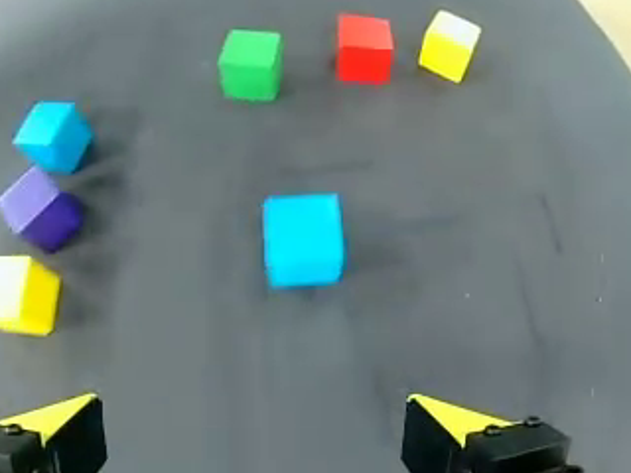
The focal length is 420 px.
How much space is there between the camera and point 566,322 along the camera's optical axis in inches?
7.40

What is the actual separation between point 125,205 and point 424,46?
20.6cm

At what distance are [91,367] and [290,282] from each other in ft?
0.338

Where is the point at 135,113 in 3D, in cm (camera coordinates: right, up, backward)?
(-10.9, 7.7, -23.2)

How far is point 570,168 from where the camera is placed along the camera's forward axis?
22.9 cm

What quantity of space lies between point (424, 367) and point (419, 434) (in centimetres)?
8.9

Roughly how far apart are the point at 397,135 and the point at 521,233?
88 mm

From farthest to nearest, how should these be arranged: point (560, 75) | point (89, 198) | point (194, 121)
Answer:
point (560, 75)
point (194, 121)
point (89, 198)

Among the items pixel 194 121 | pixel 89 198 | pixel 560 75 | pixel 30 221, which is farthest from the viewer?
pixel 560 75

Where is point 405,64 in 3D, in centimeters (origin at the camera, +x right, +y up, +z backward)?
(6.1, 11.4, -25.7)

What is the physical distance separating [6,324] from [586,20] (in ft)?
1.701

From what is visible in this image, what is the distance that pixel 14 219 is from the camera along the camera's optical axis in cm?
16.6

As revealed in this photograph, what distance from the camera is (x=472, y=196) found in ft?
0.708

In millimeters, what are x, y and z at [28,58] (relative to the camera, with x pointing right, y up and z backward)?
(-229, 152, -259)

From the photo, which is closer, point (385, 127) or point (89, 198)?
point (89, 198)

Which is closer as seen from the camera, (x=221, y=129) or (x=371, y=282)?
(x=371, y=282)

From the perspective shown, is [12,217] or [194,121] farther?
[194,121]

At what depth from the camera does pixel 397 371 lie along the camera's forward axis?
0.579ft

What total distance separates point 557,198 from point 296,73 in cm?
17.6

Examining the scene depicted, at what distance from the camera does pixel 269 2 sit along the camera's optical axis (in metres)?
0.281

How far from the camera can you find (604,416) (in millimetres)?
167

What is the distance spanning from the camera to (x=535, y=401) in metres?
0.171

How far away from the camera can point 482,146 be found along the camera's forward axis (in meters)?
0.231
